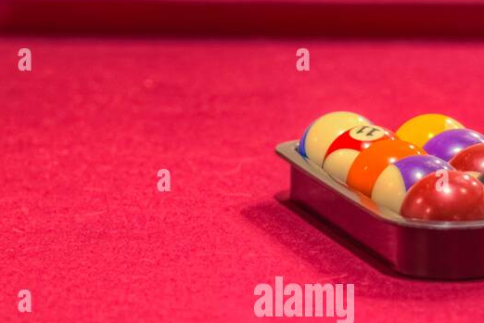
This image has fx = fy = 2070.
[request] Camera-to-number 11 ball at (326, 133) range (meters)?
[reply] 1.3
